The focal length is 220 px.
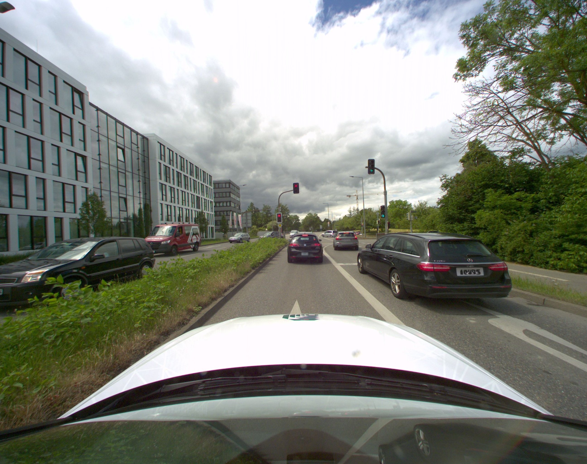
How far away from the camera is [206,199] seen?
2247 inches

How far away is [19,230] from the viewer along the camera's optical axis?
18.4 metres

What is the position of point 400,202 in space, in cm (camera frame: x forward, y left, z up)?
(6756, -3152, 849)

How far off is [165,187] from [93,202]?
20.4 meters

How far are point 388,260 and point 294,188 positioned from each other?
19445 millimetres

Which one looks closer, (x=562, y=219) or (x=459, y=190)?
(x=562, y=219)

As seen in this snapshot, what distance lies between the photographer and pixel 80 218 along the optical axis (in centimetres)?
2365

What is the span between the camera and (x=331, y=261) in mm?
10826

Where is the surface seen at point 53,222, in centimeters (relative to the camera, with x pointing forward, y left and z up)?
(2104, 2338, 77)

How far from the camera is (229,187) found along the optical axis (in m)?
79.7

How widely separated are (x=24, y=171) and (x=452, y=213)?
113ft

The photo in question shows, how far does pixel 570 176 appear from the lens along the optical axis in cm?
878

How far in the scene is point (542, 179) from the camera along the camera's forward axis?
11.7 m

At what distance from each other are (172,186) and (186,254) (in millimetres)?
31523

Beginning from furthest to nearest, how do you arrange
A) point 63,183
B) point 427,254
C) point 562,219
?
point 63,183, point 562,219, point 427,254

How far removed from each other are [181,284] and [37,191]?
2609cm

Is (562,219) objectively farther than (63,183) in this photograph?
No

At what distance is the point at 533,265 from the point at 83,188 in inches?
1496

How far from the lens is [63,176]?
22178 mm

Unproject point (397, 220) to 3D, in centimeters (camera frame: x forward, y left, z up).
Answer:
(6691, -3041, 313)

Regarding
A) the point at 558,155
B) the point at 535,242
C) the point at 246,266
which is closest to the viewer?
the point at 246,266

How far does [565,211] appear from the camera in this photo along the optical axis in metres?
8.67

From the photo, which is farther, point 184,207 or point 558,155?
point 184,207
